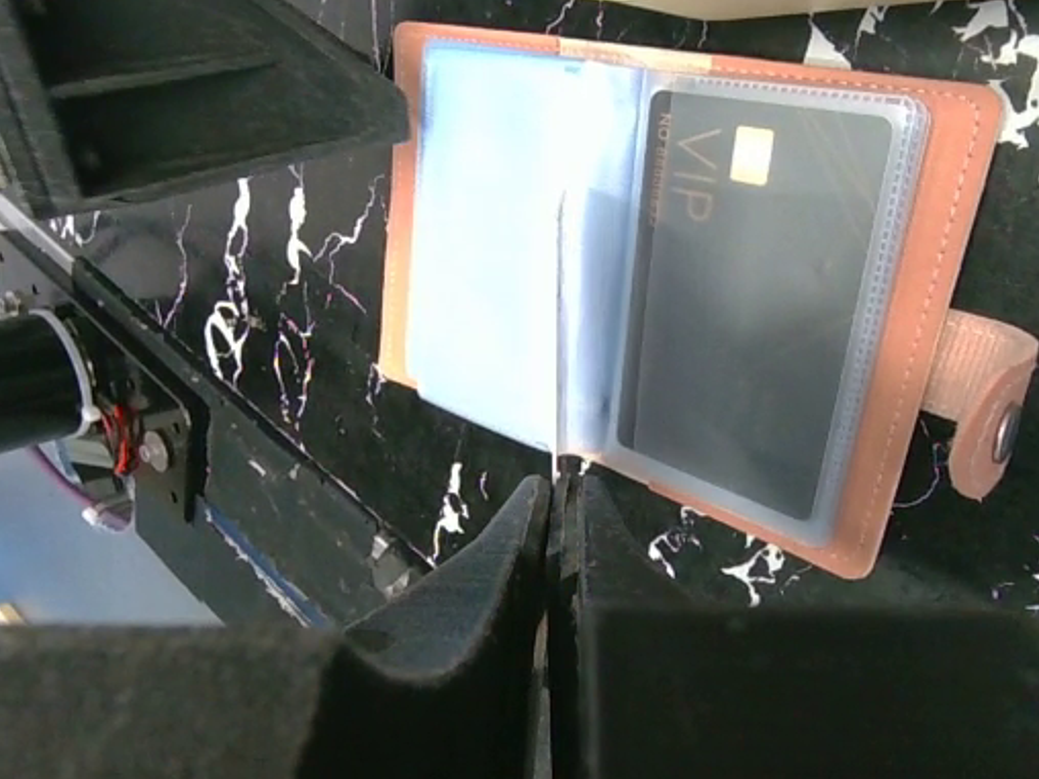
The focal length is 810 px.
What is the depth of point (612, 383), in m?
0.200
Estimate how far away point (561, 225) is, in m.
0.194
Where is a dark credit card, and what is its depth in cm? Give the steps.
Location: (757, 207)
Edges: (698, 476), (775, 102)
Span in the image = √((775 - 698)² + (476 - 102)²) = 382 px
Physical span ≈ 8.5 cm
Distance from the camera = focal length × physical span / span in the image = 810 × 8.5 / 382 = 18.0 cm
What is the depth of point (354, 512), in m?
0.302
